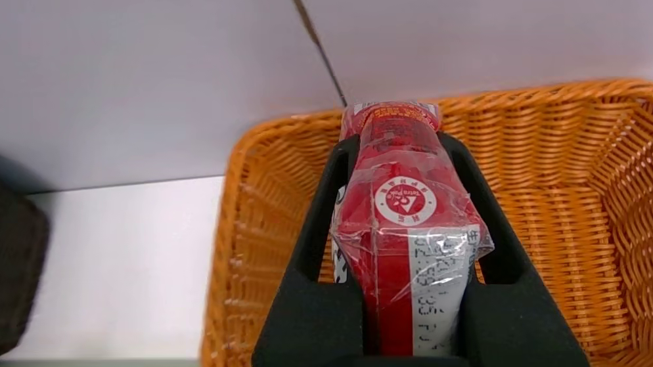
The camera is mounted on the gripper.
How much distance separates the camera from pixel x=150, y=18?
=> 225 millimeters.
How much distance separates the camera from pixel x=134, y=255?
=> 418 millimeters.
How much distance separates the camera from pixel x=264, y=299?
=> 301 millimeters.
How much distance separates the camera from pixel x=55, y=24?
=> 233 millimeters.
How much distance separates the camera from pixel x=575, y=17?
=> 211 millimeters.
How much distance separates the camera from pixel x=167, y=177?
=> 434 millimeters.
